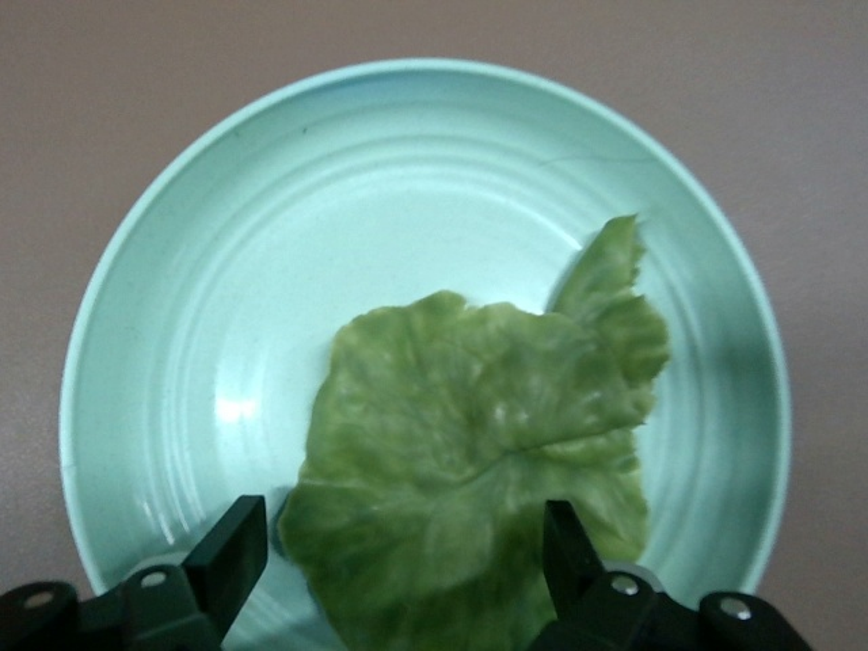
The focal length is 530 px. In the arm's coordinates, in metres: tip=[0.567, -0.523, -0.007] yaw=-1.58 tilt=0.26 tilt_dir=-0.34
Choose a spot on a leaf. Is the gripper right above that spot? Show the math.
Leaf: at (476, 461)
Going straight down, the gripper lands at: (405, 530)
Gap right in the image ≈ 0.021 m
Gap up in the image ≈ 0.022 m
Image right, in the arm's axes = (cos(yaw), sin(yaw)) = (cos(-1.58), sin(-1.58)) = (-0.009, -1.000)
Image up, in the arm's axes = (-sin(yaw), cos(yaw)) = (1.000, -0.009)
Move = gap right · image right + gap up · image up = 0.021 · (-0.009, -1.000) + 0.022 · (1.000, -0.009) = (0.022, -0.021) m
New position = tip + move = (0.567, -0.523) + (0.022, -0.021) = (0.589, -0.544) m
Distance to move = √(0.022² + (-0.021)²) = 0.030 m
Lined up (within 0.02 m)? 0.030 ≥ 0.02, so no
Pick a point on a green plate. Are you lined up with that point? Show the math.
Green plate: at (271, 246)
Going straight down, the gripper lands at: (405, 530)
Gap right in the image ≈ -0.041 m
Gap up in the image ≈ 0.088 m
Image right, in the arm's axes = (cos(yaw), sin(yaw)) = (cos(-1.58), sin(-1.58)) = (-0.009, -1.000)
Image up, in the arm's axes = (-sin(yaw), cos(yaw)) = (1.000, -0.009)
Move = gap right · image right + gap up · image up = -0.041 · (-0.009, -1.000) + 0.088 · (1.000, -0.009) = (0.088, 0.040) m
New position = tip + move = (0.567, -0.523) + (0.088, 0.040) = (0.655, -0.483) m
Distance to move = √(0.088² + 0.040²) = 0.097 m
Lined up (within 0.02 m)? 0.097 ≥ 0.02, so no
